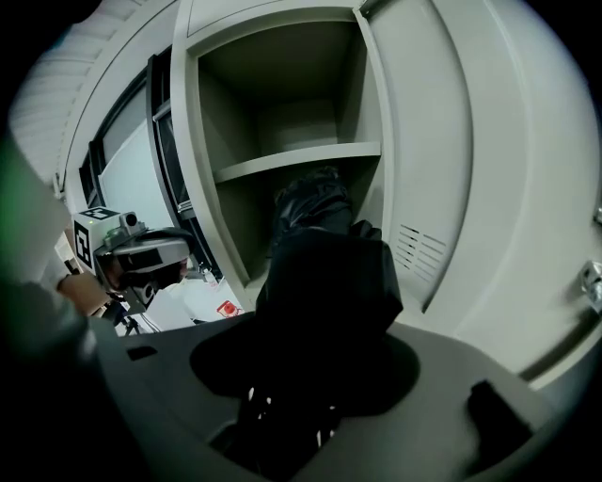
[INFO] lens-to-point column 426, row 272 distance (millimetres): 139
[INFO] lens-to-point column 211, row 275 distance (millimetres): 1042
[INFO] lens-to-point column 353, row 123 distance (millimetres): 270
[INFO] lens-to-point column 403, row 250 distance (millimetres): 173
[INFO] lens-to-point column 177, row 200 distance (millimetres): 897
